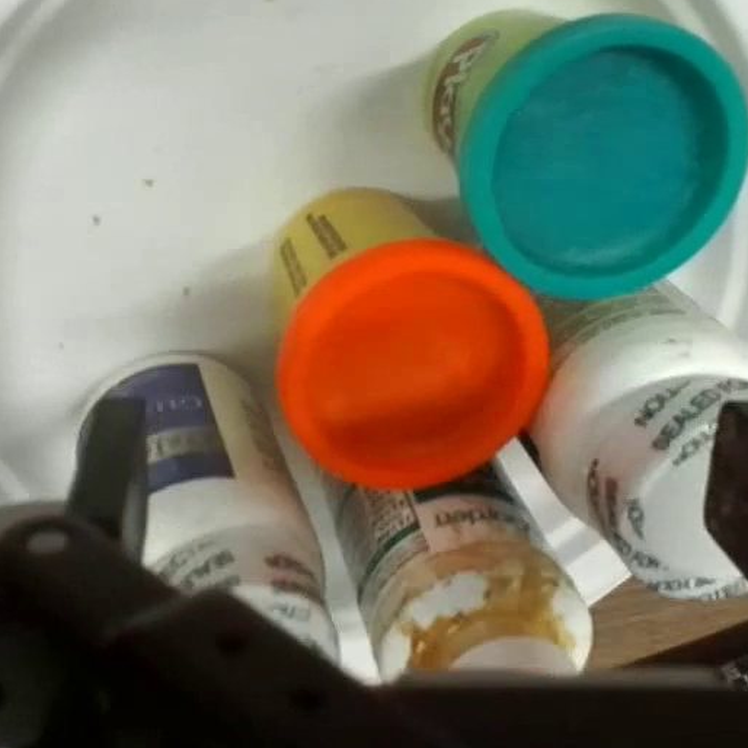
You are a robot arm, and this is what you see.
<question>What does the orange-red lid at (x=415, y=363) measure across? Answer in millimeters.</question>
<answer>Around 50 millimeters across.</answer>
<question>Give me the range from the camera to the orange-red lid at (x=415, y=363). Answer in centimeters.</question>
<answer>Around 20.0 centimeters.</answer>
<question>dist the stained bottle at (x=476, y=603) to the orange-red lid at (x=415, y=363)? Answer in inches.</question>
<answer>About 1.8 inches apart.</answer>
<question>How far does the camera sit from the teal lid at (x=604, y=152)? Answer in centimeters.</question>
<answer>Somewhere near 19.0 centimeters.</answer>
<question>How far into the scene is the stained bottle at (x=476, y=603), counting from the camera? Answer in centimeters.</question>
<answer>About 19.6 centimeters.</answer>
